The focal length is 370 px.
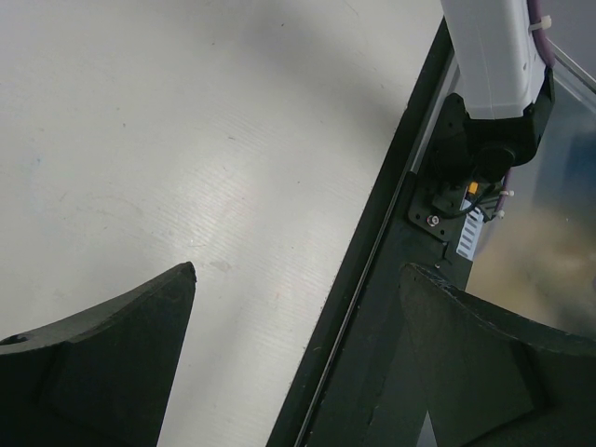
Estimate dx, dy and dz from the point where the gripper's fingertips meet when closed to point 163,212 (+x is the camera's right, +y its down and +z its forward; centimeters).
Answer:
(-12.7, -3.3, 19.4)

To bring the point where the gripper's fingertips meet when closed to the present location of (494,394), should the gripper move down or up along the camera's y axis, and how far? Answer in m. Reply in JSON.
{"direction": "down", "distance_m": 0.018}

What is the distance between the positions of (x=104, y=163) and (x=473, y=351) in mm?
340

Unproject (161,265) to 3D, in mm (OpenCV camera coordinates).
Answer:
(-128, 34, 336)

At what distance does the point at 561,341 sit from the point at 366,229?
355 mm

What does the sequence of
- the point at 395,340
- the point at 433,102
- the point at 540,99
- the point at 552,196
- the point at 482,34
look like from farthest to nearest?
the point at 552,196
the point at 433,102
the point at 395,340
the point at 540,99
the point at 482,34

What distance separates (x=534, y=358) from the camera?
6.3cm

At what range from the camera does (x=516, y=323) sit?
0.09 metres

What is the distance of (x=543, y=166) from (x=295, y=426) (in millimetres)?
503

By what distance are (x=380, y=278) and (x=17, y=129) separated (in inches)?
14.84

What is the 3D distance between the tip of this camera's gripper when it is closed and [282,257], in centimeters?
23.1

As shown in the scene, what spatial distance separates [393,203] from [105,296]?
32.1 centimetres

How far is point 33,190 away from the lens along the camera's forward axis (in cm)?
30.7

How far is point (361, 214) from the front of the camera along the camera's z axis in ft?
1.39

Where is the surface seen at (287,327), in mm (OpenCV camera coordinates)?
(-13, 100, 372)

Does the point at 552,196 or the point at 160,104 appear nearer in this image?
the point at 160,104

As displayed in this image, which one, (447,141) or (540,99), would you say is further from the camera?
(447,141)

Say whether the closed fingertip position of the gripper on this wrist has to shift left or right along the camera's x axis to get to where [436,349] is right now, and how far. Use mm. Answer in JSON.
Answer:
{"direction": "right", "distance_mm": 42}

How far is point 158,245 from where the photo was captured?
1.109 feet

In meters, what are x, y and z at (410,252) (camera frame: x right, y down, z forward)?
(0.130, 0.028, 0.433)

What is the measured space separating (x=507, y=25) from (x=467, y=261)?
278mm

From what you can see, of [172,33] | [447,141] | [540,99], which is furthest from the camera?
[447,141]

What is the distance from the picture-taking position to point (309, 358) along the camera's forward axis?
14.92 inches

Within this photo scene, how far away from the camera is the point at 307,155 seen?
0.41m

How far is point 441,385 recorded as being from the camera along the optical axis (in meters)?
0.10

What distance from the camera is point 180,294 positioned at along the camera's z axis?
13.1cm

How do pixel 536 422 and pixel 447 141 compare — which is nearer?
pixel 536 422
